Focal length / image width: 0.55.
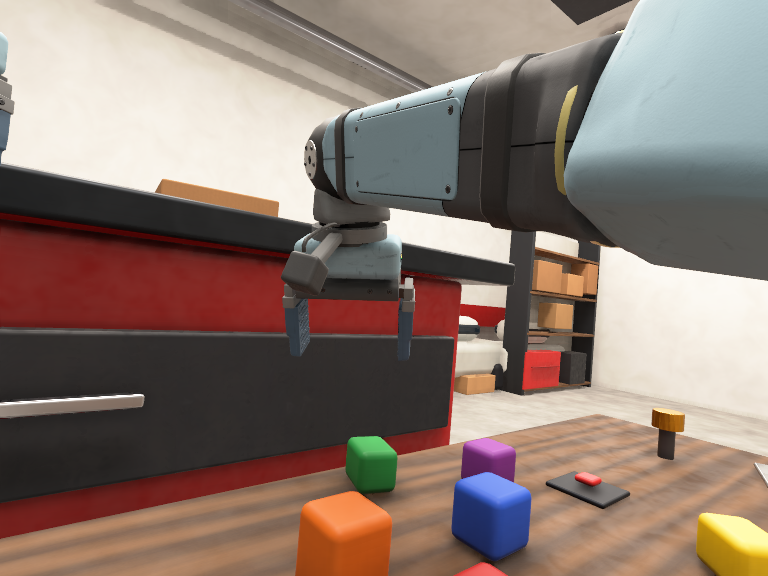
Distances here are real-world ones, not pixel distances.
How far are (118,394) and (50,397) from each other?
0.073 meters

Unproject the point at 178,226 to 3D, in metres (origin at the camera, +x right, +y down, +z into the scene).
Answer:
(-0.296, -0.088, 0.624)

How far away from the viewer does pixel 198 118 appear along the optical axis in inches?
174.38

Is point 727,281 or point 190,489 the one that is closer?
point 190,489

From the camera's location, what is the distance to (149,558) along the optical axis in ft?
1.057

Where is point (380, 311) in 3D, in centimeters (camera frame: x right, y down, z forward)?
(-0.8, 5.1, 94.9)

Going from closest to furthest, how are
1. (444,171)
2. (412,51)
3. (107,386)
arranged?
1. (444,171)
2. (107,386)
3. (412,51)

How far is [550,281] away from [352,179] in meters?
6.000

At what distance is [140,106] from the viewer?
13.461 ft

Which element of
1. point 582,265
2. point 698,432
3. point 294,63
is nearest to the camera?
point 698,432

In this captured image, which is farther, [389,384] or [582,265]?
[582,265]

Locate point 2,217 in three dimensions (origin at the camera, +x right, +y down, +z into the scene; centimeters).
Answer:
(-48.7, -9.0, 55.3)

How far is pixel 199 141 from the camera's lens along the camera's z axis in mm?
4442

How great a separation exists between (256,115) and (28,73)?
77.15 inches

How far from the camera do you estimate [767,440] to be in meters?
4.330

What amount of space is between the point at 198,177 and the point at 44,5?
175.6cm

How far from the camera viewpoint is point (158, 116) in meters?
4.201

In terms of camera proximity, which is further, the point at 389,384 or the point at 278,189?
the point at 278,189

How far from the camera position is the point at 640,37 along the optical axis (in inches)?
4.87

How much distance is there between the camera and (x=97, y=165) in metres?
3.906

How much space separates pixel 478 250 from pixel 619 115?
7310 millimetres

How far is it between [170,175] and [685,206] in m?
4.838

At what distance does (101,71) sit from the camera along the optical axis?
390.3 centimetres
